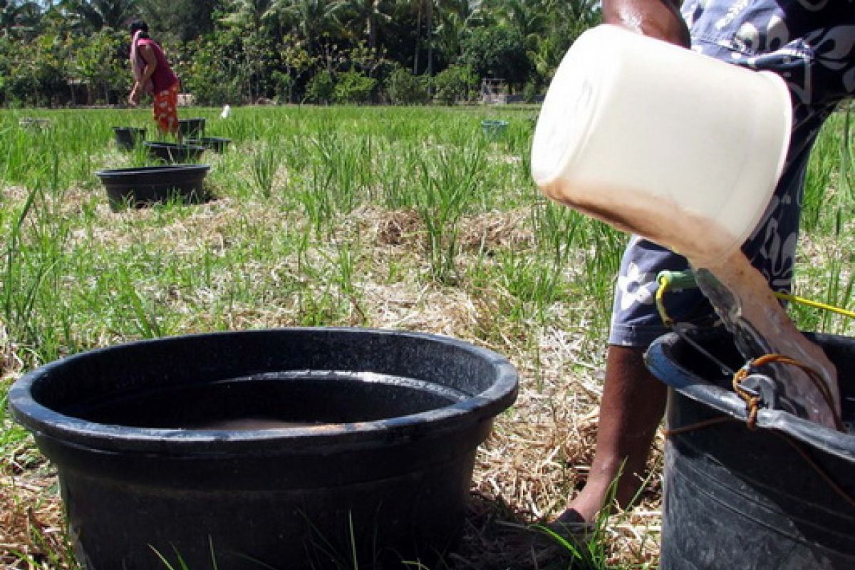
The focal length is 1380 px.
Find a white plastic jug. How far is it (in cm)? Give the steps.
Location: (662, 140)
Opposite edges: (543, 102), (774, 181)
Span in the image = √((774 − 543)² + (181 − 102)²) = 244 px
Physical span ≈ 23.7 cm
Depth = focal length × physical span / span in the image = 1380 × 23.7 / 244 = 134.0 cm
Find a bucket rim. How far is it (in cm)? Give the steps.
Location: (264, 436)
Opposite edges: (14, 419), (514, 398)
Span in the image = √((514 − 14)² + (419 − 398)²) = 500 px
Physical span ≈ 56.7 cm
Depth = focal length × physical span / span in the image = 1380 × 56.7 / 500 = 156.5 cm
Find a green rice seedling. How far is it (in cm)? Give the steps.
Location: (446, 202)
Opposite edges: (436, 279), (454, 154)
Span in the image = √((454 − 436)² + (279 − 154)²) = 126 px
Physical span ≈ 29.7 cm
Depth = focal length × physical span / span in the image = 1380 × 29.7 / 126 = 325.3 cm
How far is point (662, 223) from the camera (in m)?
1.356
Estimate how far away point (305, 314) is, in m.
2.747
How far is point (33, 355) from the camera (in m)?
2.545
